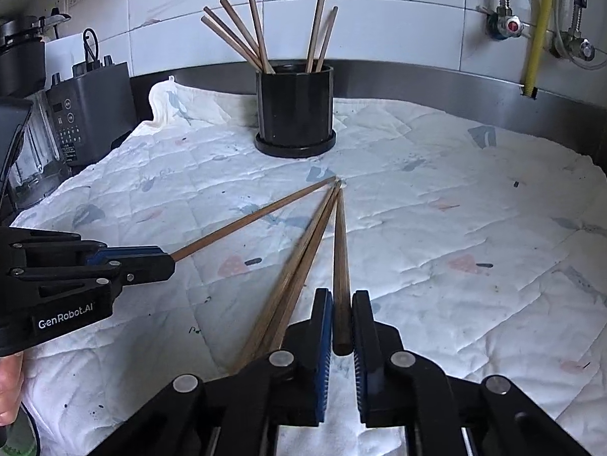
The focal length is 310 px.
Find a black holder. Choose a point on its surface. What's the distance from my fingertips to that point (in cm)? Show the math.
Where the fingertips would meet: at (341, 301), depth: about 12.9 cm
Black holder: at (296, 100), depth: about 35.4 cm
Forward = object depth - fingertip depth = 35.4 - 12.9 = 22.5 cm
Right of the fingertips: about -5.2 cm
Down from the fingertips: about -17.6 cm
Straight-line distance = sqrt(forward^2 + right^2 + down^2) = sqrt(22.5^2 + (-5.2)^2 + (-17.6)^2) = 29.0 cm
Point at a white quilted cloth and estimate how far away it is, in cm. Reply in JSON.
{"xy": [492, 244], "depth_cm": 24.7}
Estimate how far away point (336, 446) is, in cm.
11.7
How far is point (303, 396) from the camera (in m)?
0.067
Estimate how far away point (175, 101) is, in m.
0.499
